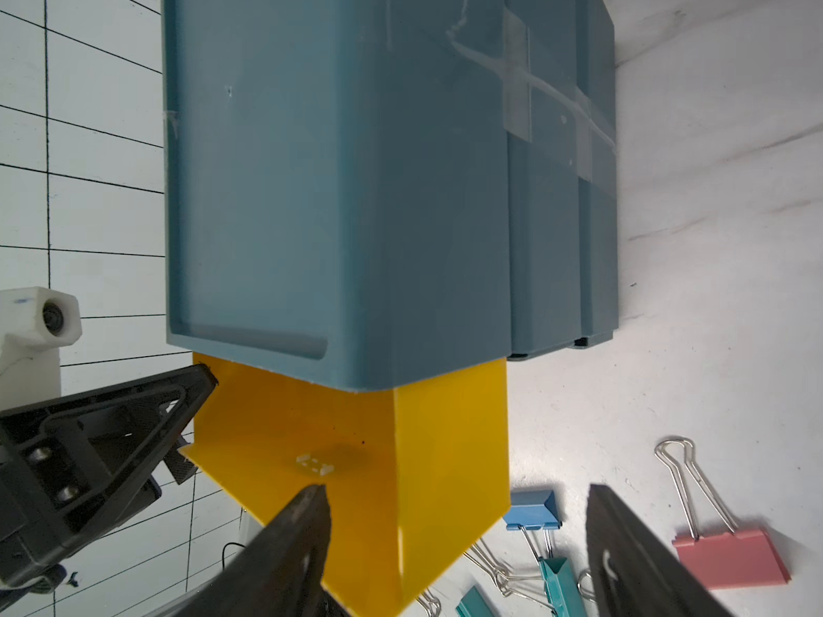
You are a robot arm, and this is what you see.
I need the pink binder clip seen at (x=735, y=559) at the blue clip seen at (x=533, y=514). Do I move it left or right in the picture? left
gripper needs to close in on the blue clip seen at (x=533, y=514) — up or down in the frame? down
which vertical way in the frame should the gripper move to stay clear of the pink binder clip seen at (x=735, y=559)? up
